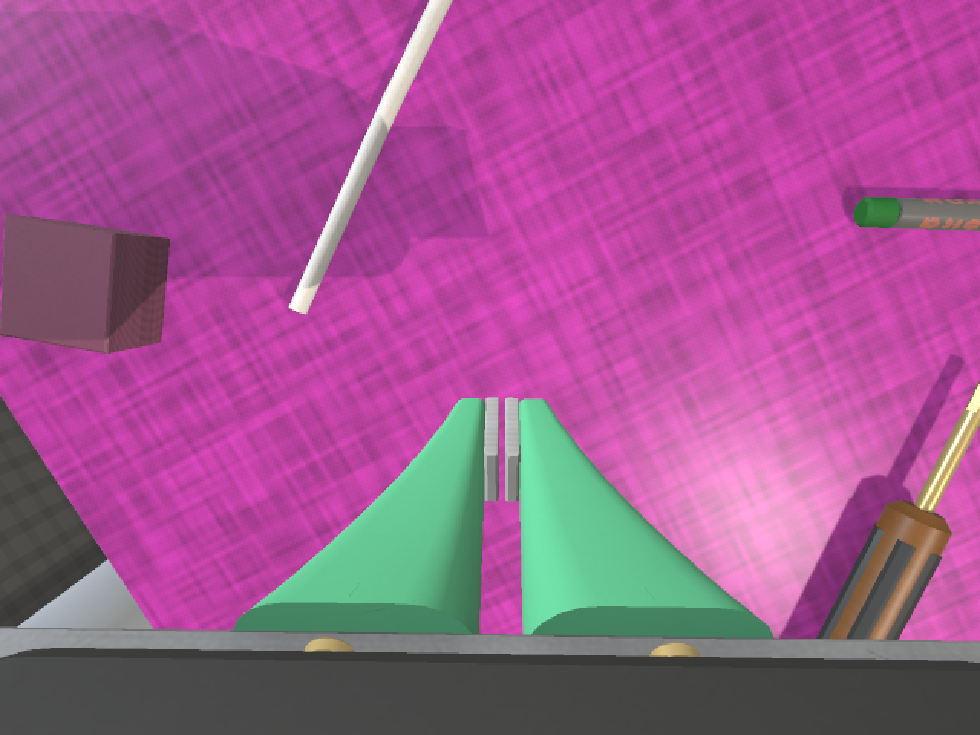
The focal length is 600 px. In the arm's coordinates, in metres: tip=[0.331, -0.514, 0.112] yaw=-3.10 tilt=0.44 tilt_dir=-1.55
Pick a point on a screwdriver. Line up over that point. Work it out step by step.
Screwdriver: pixel (904, 545)
Where the gripper would land: (500, 363)
Error right in the image: about 0.114 m
Error up in the image: about -0.049 m
Image right, in the arm's axes = (cos(yaw), sin(yaw)) = (cos(-3.10), sin(-3.10)) = (-0.999, -0.042)
Image up, in the arm's axes = (-sin(yaw), cos(yaw)) = (0.042, -0.999)
Move = error right * image right + error up * image up = 0.114 * (-0.999, -0.042) + (-0.049) * (0.042, -0.999) = (-0.116, 0.044) m
Goal = tip + move = (0.331, -0.514) + (-0.116, 0.044) = (0.215, -0.470) m
Length of the move = sqrt((-0.116)^2 + 0.044^2) = 0.124 m
Lined up already (within 0.02 m)? 0.124 >= 0.02, so no
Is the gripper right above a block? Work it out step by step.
Block: pixel (81, 285)
Where the gripper would land: (500, 363)
Error right in the image: about -0.105 m
Error up in the image: about 0.022 m
Image right, in the arm's axes = (cos(yaw), sin(yaw)) = (cos(-3.10), sin(-3.10)) = (-0.999, -0.042)
Image up, in the arm's axes = (-sin(yaw), cos(yaw)) = (0.042, -0.999)
Move = error right * image right + error up * image up = -0.105 * (-0.999, -0.042) + 0.022 * (0.042, -0.999) = (0.106, -0.018) m
Goal = tip + move = (0.331, -0.514) + (0.106, -0.018) = (0.437, -0.532) m
Length of the move = sqrt(0.106^2 + (-0.018)^2) = 0.108 m
Lined up (within 0.02 m)? 0.108 >= 0.02, so no
